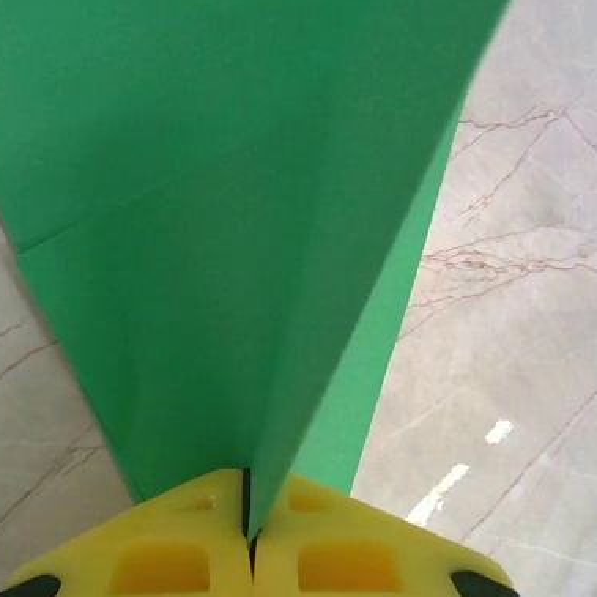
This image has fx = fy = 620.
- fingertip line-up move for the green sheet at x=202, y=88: 0.8 cm left / 5.6 cm up.
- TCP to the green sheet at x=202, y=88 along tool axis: 2.8 cm.
